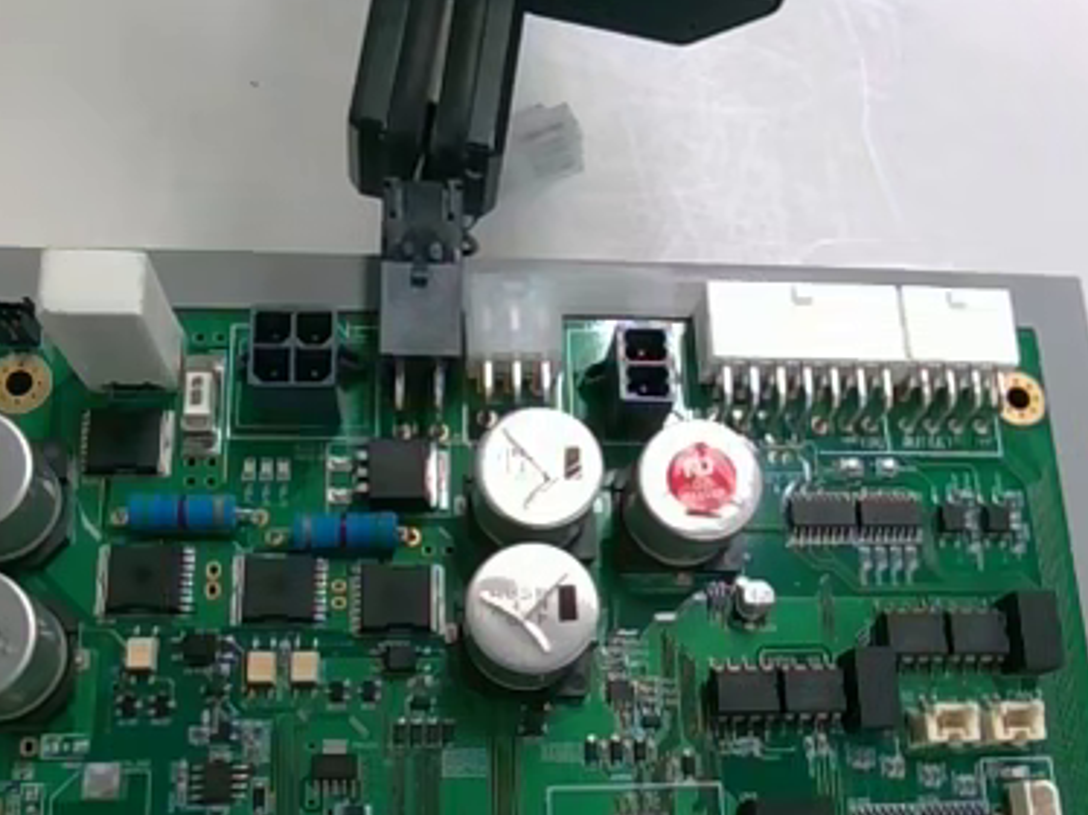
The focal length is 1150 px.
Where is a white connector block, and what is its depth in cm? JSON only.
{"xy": [106, 318], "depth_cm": 14.8}
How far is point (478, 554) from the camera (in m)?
0.166
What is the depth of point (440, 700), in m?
0.160
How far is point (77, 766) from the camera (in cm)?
15.2
